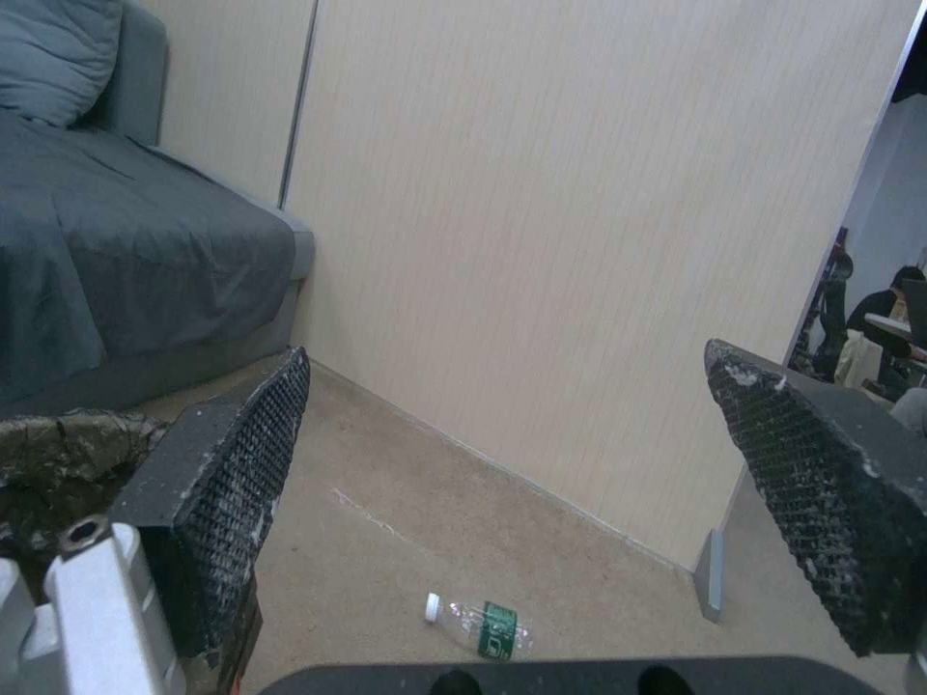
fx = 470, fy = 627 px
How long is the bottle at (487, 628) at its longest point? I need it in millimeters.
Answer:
Estimated 201 mm.
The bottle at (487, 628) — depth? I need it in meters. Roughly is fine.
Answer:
Maybe 0.75 m.
